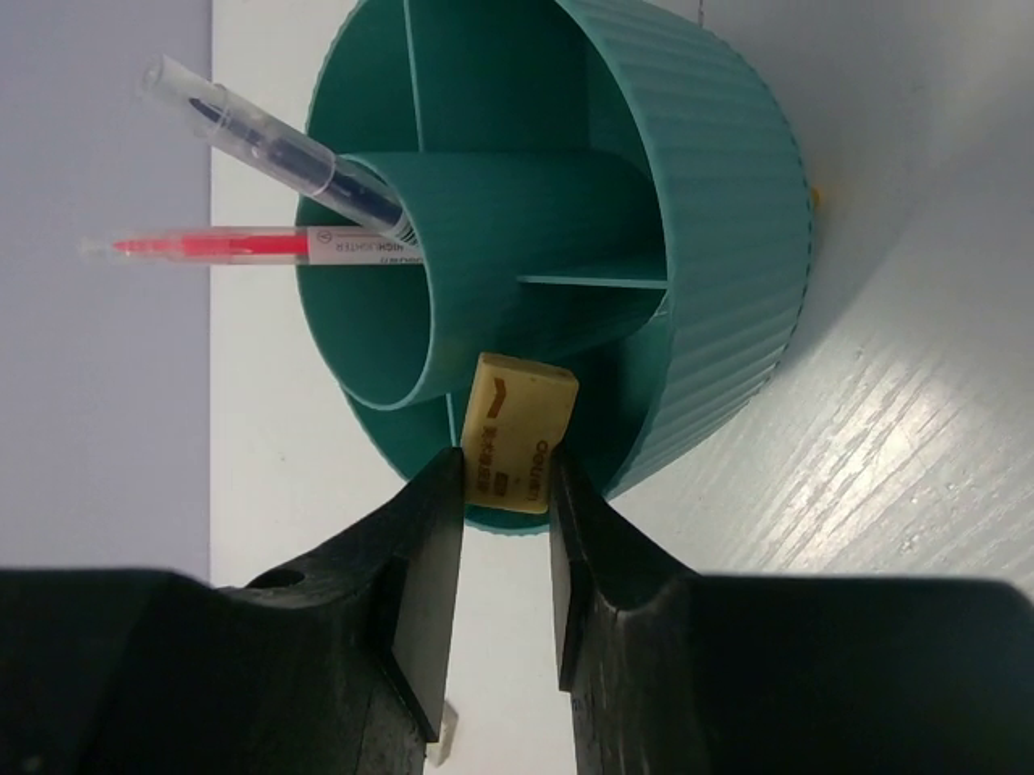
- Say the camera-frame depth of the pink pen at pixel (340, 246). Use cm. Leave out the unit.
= 16.4
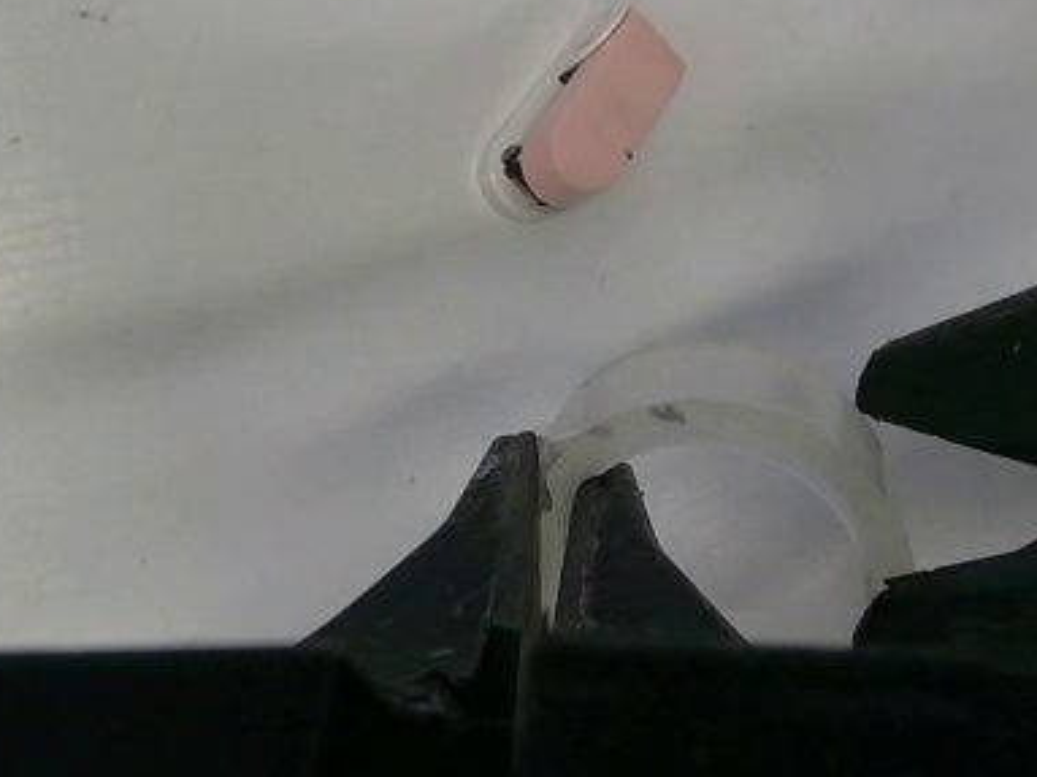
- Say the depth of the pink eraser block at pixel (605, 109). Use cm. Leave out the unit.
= 27.3
